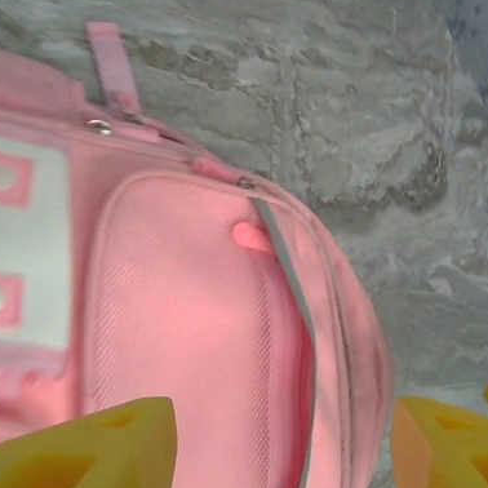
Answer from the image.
> How far are the pincers' tips from the pink strap at 105,34?
approx. 16.3 in
> fingertips—the bag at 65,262 distance?
approx. 7.0 in
> whats the distance gripper tips -> the grey trim strip at 262,207
approx. 8.5 in
